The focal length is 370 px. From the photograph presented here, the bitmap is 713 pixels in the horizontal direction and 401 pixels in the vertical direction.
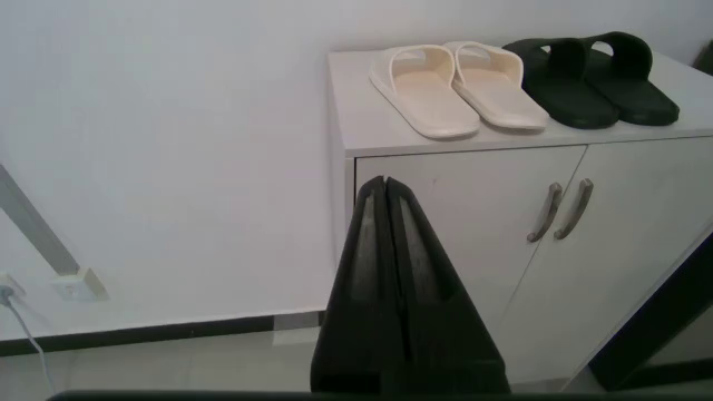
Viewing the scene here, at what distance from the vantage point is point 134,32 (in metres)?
0.409

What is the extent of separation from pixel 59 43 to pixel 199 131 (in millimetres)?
171

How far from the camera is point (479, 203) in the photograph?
0.320m

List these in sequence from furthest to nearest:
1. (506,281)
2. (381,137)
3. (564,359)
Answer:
(564,359) > (506,281) > (381,137)

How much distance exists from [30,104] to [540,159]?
22.71 inches

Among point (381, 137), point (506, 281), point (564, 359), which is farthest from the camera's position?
point (564, 359)

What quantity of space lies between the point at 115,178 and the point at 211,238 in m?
0.167

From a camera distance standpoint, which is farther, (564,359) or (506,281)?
(564,359)

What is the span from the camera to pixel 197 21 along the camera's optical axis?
41.0 centimetres

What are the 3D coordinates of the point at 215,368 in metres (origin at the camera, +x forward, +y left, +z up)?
(0.735, 0.285, -0.336)

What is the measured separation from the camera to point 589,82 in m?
0.345

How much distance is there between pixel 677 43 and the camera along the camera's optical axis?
50.9cm

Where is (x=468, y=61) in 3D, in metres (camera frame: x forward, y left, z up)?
(0.335, -0.106, 0.132)

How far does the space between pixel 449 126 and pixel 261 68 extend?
282 mm

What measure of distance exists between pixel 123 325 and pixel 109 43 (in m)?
0.563

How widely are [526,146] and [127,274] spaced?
2.174 ft

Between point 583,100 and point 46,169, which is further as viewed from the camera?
point 46,169

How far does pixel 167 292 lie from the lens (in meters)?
0.677

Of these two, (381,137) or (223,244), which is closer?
(381,137)

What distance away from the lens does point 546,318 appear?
0.486 metres

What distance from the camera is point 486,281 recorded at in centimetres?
40.7

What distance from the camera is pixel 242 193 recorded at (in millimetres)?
558

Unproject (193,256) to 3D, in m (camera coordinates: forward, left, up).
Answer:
(0.628, 0.281, -0.092)
